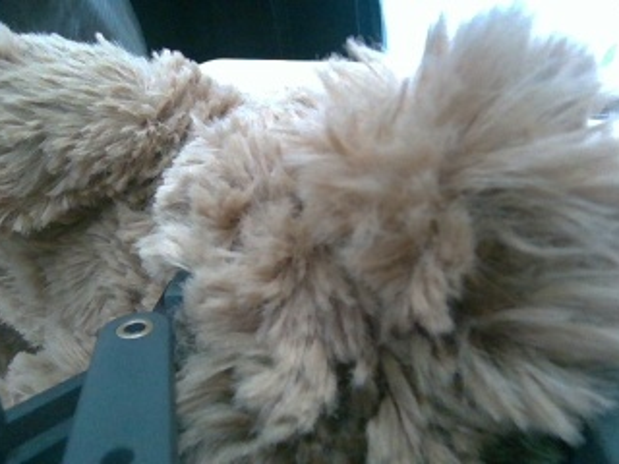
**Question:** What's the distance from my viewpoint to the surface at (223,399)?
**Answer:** 2.6 in

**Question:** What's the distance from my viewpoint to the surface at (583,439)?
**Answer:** 2.2 in

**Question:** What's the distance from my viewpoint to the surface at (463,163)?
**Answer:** 2.5 in

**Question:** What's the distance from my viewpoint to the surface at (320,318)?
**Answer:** 2.5 in

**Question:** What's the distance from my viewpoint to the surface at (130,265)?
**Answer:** 3.8 in

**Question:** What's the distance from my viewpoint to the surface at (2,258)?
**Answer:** 3.9 in

